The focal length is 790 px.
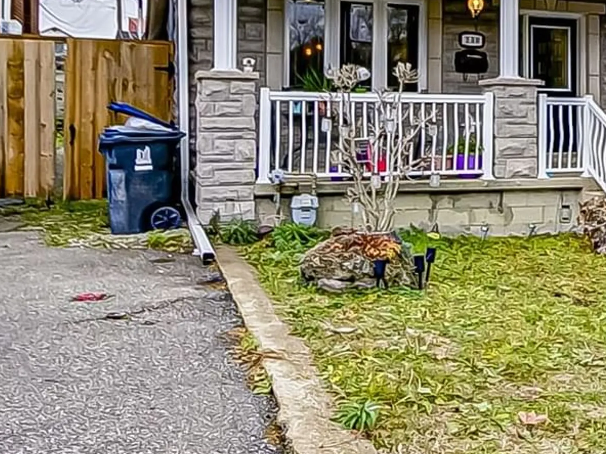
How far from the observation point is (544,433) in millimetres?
2845

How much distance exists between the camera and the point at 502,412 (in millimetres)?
3069

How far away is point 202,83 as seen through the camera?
7.19 m

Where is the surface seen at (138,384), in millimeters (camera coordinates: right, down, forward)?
(-661, 667, 3793)

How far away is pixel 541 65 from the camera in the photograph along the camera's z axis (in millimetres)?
9652

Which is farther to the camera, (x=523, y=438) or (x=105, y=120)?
(x=105, y=120)

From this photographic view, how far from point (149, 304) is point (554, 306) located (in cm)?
248

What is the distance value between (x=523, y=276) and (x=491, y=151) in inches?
83.6

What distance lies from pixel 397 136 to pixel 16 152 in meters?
5.19

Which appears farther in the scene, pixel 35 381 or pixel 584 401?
pixel 35 381

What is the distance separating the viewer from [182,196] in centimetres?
874

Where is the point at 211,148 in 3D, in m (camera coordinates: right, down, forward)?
(-0.74, -0.70, 7.26)

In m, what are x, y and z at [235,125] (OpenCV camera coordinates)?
(-0.54, -0.91, 7.27)

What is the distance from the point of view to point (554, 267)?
604cm

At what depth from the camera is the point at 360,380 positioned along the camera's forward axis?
11.4ft

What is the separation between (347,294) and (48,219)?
15.6ft

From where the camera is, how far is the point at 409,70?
6.03m

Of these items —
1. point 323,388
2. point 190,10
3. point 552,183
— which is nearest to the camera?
point 323,388

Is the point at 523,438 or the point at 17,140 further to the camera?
the point at 17,140

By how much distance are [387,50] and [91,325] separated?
18.4 ft

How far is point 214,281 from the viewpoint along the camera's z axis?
5854 mm

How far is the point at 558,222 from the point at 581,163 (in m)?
0.71

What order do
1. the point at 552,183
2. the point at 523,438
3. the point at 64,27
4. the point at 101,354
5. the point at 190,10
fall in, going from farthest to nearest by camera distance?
the point at 64,27
the point at 190,10
the point at 552,183
the point at 101,354
the point at 523,438
